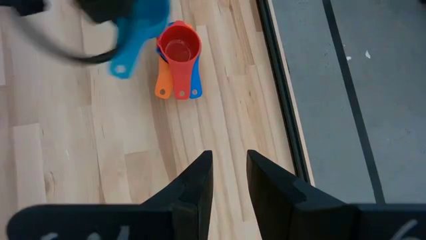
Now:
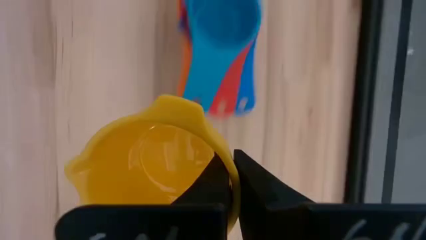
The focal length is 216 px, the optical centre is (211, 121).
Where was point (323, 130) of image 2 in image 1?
[261, 102]
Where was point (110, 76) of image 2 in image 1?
[123, 93]
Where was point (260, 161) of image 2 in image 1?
[226, 128]
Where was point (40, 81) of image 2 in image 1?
[82, 102]
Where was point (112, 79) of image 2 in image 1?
[124, 94]
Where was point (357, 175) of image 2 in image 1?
[292, 126]
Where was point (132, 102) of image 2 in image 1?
[138, 105]
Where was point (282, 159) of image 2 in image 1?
[240, 125]
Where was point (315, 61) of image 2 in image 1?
[244, 62]
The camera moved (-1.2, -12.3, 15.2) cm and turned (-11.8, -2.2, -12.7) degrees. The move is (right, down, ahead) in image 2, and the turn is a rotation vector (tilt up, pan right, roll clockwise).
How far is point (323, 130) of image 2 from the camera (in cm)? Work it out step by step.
In image 1: (261, 102)
Lens distortion: small
Corrected for the turn = (261, 102) rotated by (11.8, 2.2, 12.7) degrees = (280, 69)
Shift in y = 69 - 130 = -61 px
Pixels from centre = 69 - 121 = -52 px
Depth = (focal length * move down - pixels from centre * move ahead) / shift = (216 * (-12.3) - (-52) * 15.2) / (-61) = (-2656.8 - (-790.4)) / (-61) = -1866.4 / (-61) = 30.6 cm
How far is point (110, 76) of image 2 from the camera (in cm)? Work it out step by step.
In image 1: (123, 93)
Lens distortion: small
Corrected for the turn = (123, 93) rotated by (11.8, 2.2, 12.7) degrees = (141, 28)
Shift in y = 28 - 76 = -48 px
Pixels from centre = 28 - 121 = -93 px
Depth = (focal length * move down - pixels from centre * move ahead) / shift = (216 * (-12.3) - (-93) * 15.2) / (-48) = (-2656.8 - (-1413.6)) / (-48) = -1243.2 / (-48) = 25.9 cm
